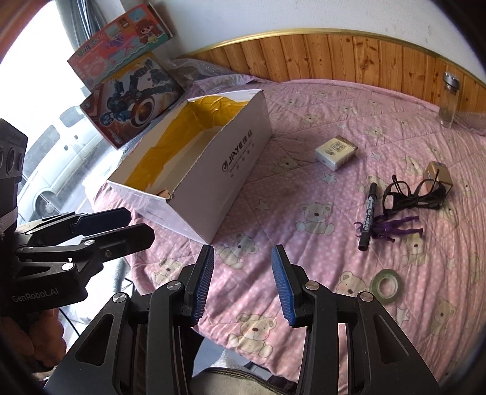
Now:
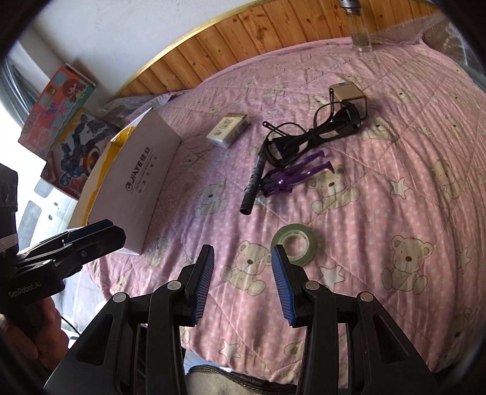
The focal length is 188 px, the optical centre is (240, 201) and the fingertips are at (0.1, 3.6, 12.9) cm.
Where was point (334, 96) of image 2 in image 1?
[437, 176]
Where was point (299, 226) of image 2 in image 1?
[393, 272]
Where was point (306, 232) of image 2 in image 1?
[397, 279]
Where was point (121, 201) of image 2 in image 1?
[213, 180]
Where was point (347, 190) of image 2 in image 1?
[424, 254]
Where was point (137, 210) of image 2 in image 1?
[223, 195]
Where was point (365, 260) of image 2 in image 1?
[422, 309]
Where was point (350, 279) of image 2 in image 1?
[411, 319]
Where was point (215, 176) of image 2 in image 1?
[321, 196]
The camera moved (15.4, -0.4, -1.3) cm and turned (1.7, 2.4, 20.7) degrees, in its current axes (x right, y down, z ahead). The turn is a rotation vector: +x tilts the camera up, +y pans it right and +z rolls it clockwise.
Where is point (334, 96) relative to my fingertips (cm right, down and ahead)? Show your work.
In image 1: (437, 176)
Lens distortion: too large to triangulate
Estimated depth: about 22.4 cm
Right of the camera: about 14.2 cm
Down from the camera: about -15.8 cm
Offset = (right, down, depth) - fingertips = (14.2, -15.8, 22.4) - (0.1, 3.6, 12.9) = (14.1, -19.4, 9.5) cm
Would closing now pinch that exact spot? no
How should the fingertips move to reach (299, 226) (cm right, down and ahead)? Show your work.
In image 1: (393, 272)
Lens distortion: too large to triangulate
Estimated depth: about 19.2 cm
Right of the camera: about 6.2 cm
Down from the camera: about 2.7 cm
Offset = (right, down, depth) - fingertips = (6.2, 2.7, 19.2) - (0.1, 3.6, 12.9) = (6.1, -0.9, 6.3) cm
Would closing now pinch that exact spot? no
